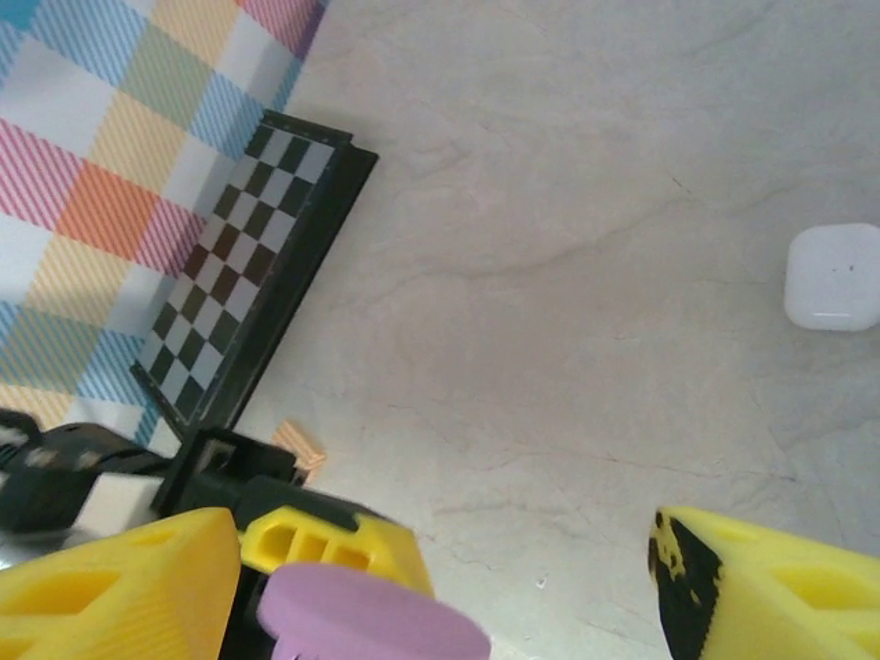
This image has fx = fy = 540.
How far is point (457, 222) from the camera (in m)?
0.475
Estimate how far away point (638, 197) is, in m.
0.384
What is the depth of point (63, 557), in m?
0.072
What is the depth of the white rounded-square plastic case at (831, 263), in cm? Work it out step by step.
Physical span ≈ 5.9 cm
Opposite edges: (831, 224), (831, 330)
Span in the image = 330 - 224 = 106 px
Distance = focal length · physical span / span in the image = 540 · 5.9 / 106 = 30.1 cm
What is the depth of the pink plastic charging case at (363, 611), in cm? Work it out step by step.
Physical span ≈ 4.9 cm
Opposite edges: (259, 611), (457, 611)
Span in the image = 457 - 259 = 198 px
Distance = focal length · physical span / span in the image = 540 · 4.9 / 198 = 13.4 cm
